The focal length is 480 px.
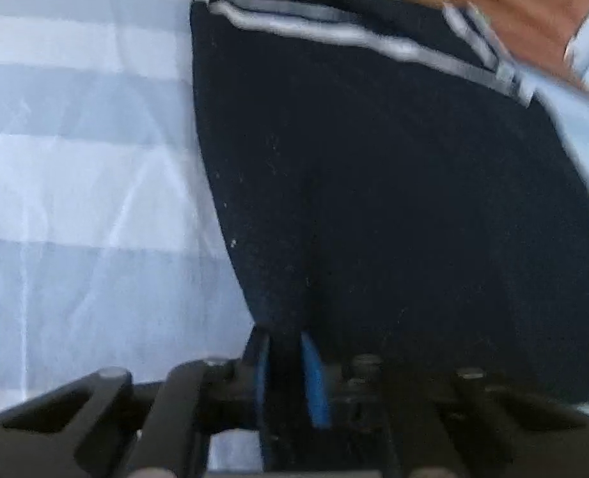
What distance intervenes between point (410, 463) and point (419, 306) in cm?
16.6

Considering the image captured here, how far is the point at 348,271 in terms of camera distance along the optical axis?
0.714ft

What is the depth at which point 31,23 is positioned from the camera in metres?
0.275

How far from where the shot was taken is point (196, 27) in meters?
0.302

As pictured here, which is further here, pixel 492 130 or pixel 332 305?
pixel 492 130

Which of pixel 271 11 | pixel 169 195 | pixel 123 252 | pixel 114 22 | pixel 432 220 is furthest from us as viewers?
pixel 271 11

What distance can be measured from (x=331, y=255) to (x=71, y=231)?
118mm

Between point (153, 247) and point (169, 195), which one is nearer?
point (153, 247)

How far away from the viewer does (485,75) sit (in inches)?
17.57

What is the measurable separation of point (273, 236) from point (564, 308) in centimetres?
19.6

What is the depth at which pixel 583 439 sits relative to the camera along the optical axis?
0.065m

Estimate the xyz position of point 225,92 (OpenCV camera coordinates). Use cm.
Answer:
(-4.1, -8.6, 26.8)

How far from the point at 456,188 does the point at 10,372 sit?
26.8 cm

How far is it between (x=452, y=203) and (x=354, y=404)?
8.42 inches

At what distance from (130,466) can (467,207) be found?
0.869 feet

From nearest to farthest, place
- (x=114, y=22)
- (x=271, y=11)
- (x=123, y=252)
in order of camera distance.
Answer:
(x=123, y=252) < (x=114, y=22) < (x=271, y=11)

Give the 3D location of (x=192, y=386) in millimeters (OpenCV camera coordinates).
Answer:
(-20, 29, 89)

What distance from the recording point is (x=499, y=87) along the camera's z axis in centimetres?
44.4

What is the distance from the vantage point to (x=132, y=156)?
0.232 m

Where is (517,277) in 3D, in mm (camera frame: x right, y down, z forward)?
(136, 24, 267)

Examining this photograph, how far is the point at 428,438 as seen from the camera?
0.232 feet

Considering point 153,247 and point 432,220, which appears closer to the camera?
point 153,247

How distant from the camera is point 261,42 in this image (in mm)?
321
